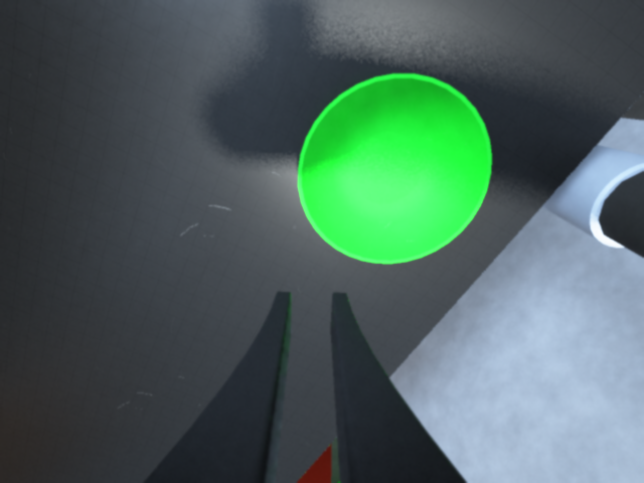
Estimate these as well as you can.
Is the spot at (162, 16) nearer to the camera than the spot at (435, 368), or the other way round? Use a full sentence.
Between the spot at (435, 368) and the spot at (162, 16), the one that comes first in depth is the spot at (162, 16).

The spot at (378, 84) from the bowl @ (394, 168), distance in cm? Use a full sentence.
In the real scene, the spot at (378, 84) and the bowl @ (394, 168) are separated by 8.8 cm, point to point.

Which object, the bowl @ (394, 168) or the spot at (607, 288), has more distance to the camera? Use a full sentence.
Between the spot at (607, 288) and the bowl @ (394, 168), the one that lies farther from the camera is the spot at (607, 288).

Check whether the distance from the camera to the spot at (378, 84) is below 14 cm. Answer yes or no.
No.

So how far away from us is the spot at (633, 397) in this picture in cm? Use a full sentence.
Relative to the camera, the spot at (633, 397) sits at a depth of 47.6 cm.

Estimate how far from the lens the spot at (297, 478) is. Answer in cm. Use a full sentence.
The camera is separated from the spot at (297, 478) by 56.8 cm.

